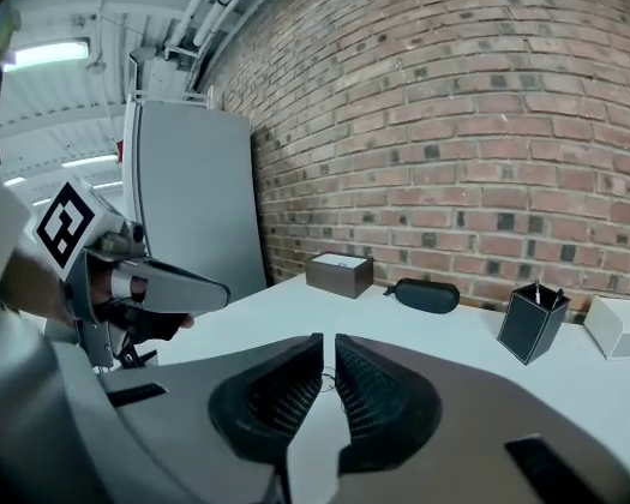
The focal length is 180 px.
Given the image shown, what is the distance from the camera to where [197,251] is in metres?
0.687

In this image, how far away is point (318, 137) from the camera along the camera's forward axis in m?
0.596

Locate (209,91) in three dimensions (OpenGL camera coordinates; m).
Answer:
(-0.807, 1.168, -0.980)

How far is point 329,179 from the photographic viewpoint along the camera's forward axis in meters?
0.614

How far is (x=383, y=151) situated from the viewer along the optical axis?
18.15 inches

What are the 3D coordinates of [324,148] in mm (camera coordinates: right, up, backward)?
(30, 370, -591)

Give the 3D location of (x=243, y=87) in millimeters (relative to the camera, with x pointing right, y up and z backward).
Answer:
(-464, 1005, -848)

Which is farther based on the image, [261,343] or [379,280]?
[379,280]

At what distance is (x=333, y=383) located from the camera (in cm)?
26.3

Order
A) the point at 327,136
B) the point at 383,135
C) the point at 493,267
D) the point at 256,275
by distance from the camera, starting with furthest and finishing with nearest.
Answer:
the point at 256,275, the point at 327,136, the point at 383,135, the point at 493,267

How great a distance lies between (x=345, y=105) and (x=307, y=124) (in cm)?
17.5

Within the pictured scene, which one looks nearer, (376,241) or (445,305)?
(445,305)

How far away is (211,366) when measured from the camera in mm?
66

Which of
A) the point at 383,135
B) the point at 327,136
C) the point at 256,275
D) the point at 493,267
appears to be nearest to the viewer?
the point at 493,267

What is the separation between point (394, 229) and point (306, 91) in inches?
24.92

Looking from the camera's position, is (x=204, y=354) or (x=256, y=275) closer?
(x=204, y=354)

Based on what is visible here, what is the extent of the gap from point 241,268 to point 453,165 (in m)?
0.900

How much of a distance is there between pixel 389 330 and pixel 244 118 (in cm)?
102.6

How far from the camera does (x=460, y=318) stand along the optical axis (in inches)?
13.64

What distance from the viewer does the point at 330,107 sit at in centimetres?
52.9

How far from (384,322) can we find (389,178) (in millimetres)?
389

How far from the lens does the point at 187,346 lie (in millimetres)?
365

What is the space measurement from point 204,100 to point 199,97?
0.041 m
